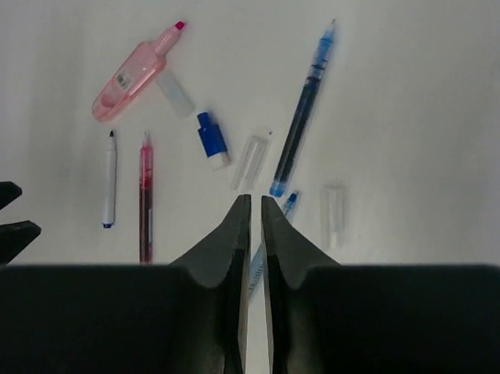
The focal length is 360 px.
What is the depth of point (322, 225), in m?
0.246
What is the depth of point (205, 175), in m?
0.280
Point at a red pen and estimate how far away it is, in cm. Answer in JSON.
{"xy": [147, 151], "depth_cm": 30.0}
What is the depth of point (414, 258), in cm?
22.3
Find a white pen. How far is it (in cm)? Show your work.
Location: (107, 222)
Opposite edges: (108, 227), (113, 130)
Span in pixels = √((113 - 108)² + (227 - 130)²) = 97 px
True span ≈ 8.8 cm
Distance from the camera = focal length × true span / span in pixels = 360 × 8.8 / 97 = 32.7 cm
